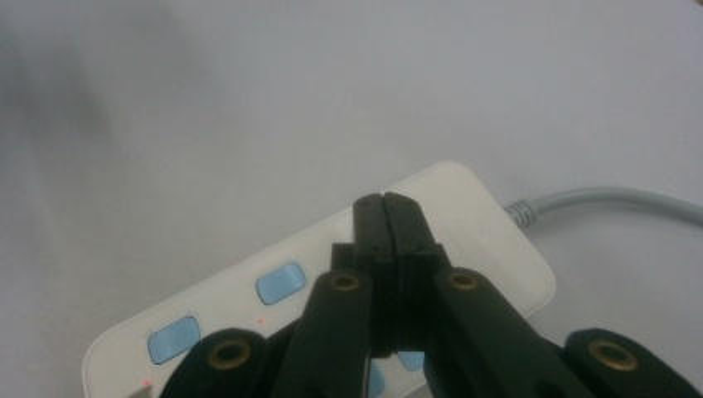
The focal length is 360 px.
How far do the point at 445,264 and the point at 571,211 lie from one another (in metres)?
0.13

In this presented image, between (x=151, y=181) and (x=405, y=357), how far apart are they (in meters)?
0.16

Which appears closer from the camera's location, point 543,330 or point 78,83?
point 543,330

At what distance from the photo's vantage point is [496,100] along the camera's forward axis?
0.687ft

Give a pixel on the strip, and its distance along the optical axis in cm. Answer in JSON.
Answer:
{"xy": [481, 249], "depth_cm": 13.9}

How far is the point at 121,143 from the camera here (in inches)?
7.97

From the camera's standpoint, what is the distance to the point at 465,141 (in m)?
0.20

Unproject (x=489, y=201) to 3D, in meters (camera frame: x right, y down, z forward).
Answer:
(0.058, 0.001, 0.150)

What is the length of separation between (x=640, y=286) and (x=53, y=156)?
1.001 ft

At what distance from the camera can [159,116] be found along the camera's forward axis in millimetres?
210

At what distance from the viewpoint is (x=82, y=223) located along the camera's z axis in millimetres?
181

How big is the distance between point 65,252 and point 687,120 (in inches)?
13.22

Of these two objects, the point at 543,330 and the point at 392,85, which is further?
the point at 392,85

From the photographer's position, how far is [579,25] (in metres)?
0.24

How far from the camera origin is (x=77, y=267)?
170 millimetres

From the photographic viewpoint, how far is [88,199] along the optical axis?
187mm

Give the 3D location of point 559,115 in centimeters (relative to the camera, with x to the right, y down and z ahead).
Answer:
(11.9, -4.8, 20.4)

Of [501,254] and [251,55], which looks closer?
[501,254]
